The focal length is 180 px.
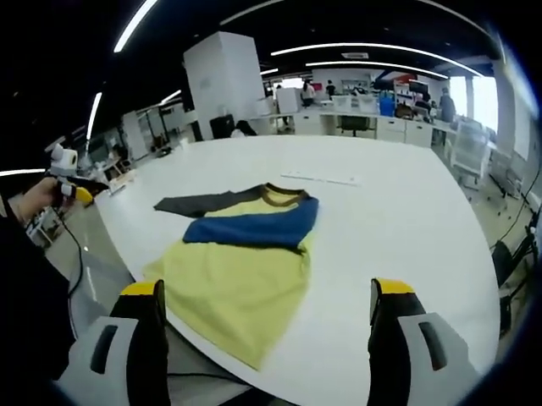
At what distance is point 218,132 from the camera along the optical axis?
282.0cm

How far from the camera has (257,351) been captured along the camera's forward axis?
0.20m

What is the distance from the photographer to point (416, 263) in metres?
0.25

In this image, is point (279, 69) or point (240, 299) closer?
point (240, 299)

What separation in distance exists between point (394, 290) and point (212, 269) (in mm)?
337

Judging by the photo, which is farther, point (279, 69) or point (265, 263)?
point (279, 69)

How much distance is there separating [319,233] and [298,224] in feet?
0.17

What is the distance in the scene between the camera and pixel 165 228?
0.50 meters

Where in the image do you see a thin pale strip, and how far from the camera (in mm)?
(322, 178), 594 mm

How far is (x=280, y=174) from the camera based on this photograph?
0.67m

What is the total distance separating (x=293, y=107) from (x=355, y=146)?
187.8 centimetres

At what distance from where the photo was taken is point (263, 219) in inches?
17.66

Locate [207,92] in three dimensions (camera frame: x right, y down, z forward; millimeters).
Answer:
(-1102, -2051, 2729)

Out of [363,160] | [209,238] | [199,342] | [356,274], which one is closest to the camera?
[199,342]

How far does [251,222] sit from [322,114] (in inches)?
87.80

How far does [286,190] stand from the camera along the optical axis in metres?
0.53

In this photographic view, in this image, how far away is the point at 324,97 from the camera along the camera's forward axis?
5.37 m

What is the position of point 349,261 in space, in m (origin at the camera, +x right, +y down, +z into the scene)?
(0.156, 0.112, 0.305)
